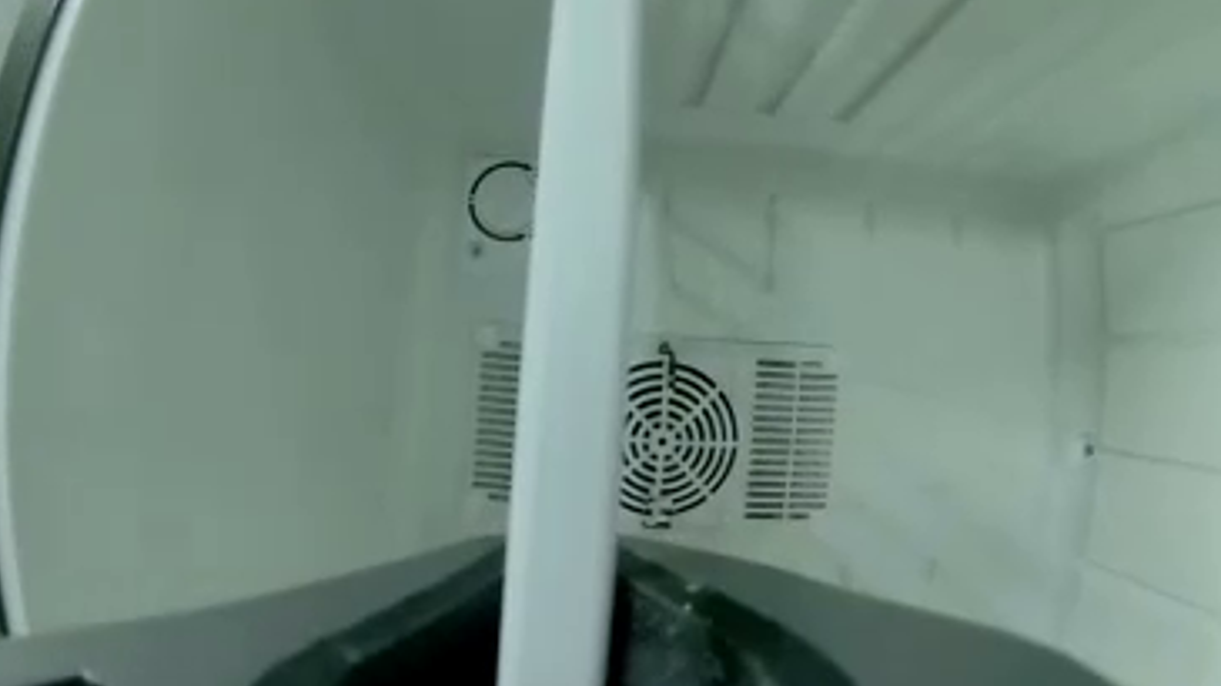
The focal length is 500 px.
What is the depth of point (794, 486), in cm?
25.3
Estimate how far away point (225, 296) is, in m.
0.135
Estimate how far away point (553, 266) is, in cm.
7.1
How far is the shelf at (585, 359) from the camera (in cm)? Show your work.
Real span ≈ 1.4 cm
Opposite edges: (525, 353), (624, 363)
Span in the image = √((624 − 525)² + (363 − 353)²) = 100 px
Distance from the camera = focal length × real span ÷ span in the image = 500 × 1.4 ÷ 100 = 7.0 cm
